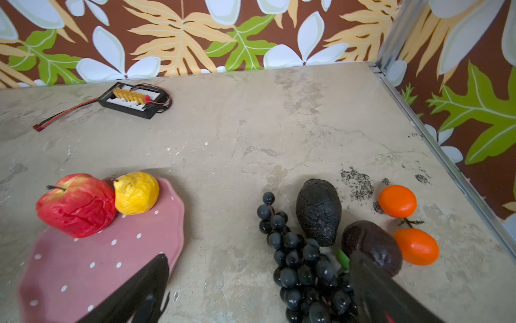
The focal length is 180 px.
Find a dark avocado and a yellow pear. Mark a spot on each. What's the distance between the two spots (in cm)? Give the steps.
Dark avocado: pixel (318, 204), depth ~ 22.2 cm
Yellow pear: pixel (137, 187), depth ~ 24.0 cm
Gap in the image plane ~ 23.5 cm
Depth gap = 24.0 - 22.2 = 1.8 cm
Straight-line distance = sqrt(gap in the image plane**2 + depth gap**2) = sqrt(23.5**2 + 1.8**2) = 23.6 cm
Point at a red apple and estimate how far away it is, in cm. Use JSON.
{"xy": [76, 207], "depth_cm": 21.2}
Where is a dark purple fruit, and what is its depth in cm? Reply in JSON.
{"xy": [267, 197], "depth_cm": 26.0}
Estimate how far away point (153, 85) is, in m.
0.42
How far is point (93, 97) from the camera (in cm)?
44.0
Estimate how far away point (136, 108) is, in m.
0.39
